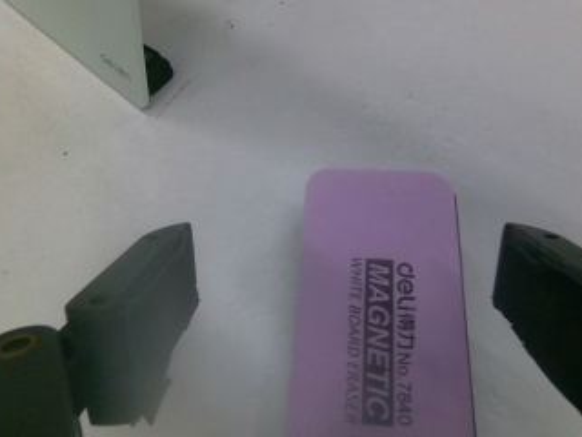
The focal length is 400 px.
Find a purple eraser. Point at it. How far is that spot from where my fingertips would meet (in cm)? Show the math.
Where the fingertips would meet: pixel (341, 241), depth ~ 11.2 cm
Purple eraser: pixel (382, 379), depth ~ 11.0 cm
Ahead = object depth - fingertip depth = 11.0 - 11.2 = -0.2 cm
Right of the fingertips ~ 1.1 cm
Down from the fingertips ~ 3.8 cm
Straight-line distance = sqrt(ahead**2 + right**2 + down**2) = sqrt((-0.2)**2 + 1.1**2 + 3.8**2) = 4.0 cm
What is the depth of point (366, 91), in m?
0.185
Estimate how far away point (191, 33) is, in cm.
20.6
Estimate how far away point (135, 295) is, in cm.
6.9
